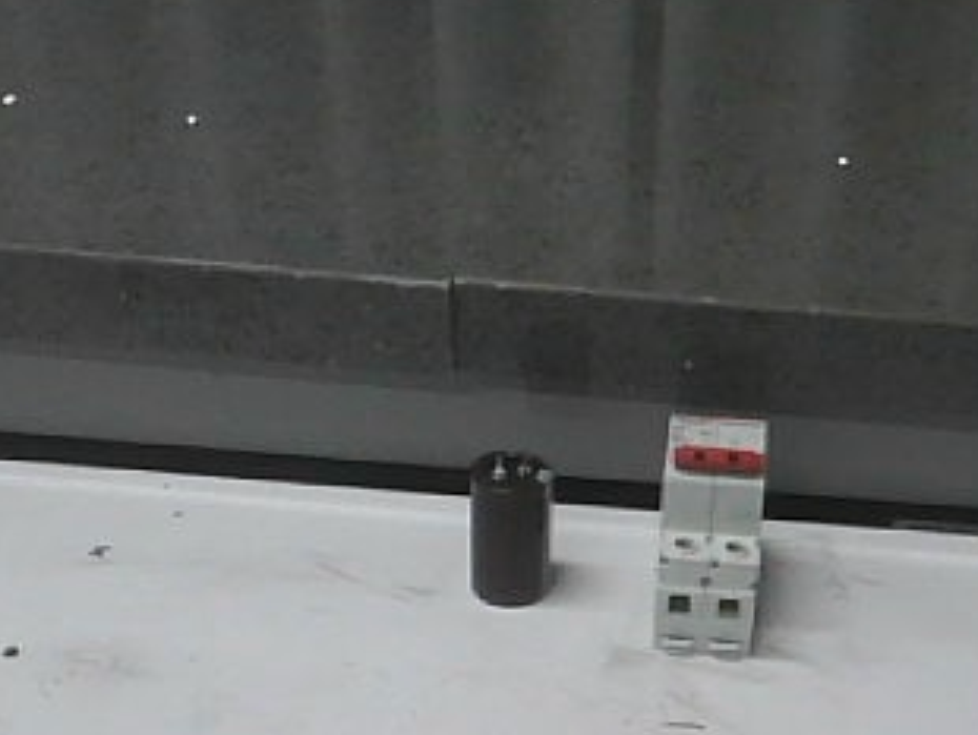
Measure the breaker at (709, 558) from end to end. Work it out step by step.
True size: about 8.3 cm
Opposite edges: (704, 650), (718, 417)
Size in the image = sqrt((718 - 704)^2 + (650 - 417)^2) = 233 px
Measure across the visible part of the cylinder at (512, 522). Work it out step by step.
True size: about 5.7 cm
Opposite edges: (512, 452), (512, 604)
Size in the image = 604 - 452 = 152 px
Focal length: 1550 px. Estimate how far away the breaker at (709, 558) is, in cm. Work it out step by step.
Depth = focal length * true size / size in the image = 1550 * 8.3 / 233 = 55.2 cm
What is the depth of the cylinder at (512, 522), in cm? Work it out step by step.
Depth = focal length * true size / size in the image = 1550 * 5.7 / 152 = 58.1 cm
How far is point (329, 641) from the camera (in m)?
0.552
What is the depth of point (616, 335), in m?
0.587
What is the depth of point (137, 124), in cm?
69.7
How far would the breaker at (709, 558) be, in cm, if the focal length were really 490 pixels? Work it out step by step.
Depth = focal length * true size / size in the image = 490 * 8.3 / 233 = 17.5 cm
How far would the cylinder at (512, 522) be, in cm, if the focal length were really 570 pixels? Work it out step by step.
Depth = focal length * true size / size in the image = 570 * 5.7 / 152 = 21.4 cm
